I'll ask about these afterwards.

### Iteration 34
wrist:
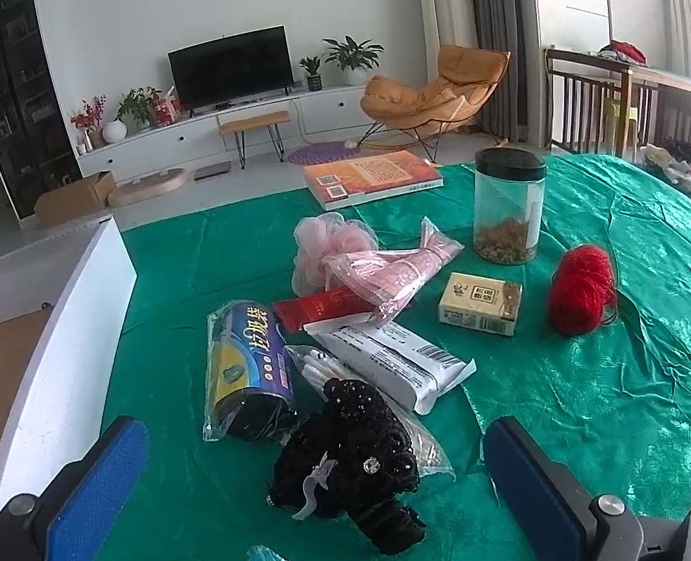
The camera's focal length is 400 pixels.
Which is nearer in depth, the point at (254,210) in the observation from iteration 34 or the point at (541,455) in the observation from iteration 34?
the point at (541,455) in the observation from iteration 34

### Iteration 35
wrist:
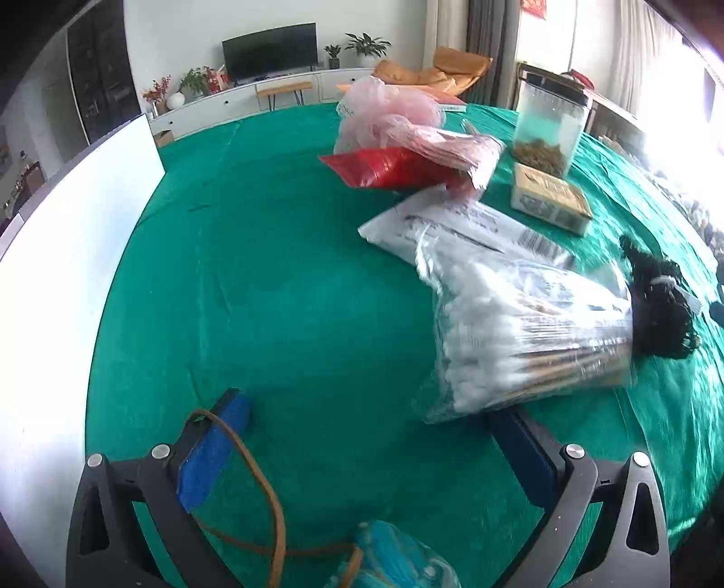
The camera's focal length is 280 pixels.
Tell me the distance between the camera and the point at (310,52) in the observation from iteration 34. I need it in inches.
104.1 inches
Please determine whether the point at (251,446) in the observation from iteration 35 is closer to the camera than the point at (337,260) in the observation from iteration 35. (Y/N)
Y
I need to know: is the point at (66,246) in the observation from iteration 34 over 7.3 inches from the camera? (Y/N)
Y
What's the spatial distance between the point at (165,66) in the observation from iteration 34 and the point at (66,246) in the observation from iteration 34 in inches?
108.2 inches
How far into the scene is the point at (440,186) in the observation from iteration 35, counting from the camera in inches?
7.2 inches
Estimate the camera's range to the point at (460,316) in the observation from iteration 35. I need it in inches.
3.7 inches
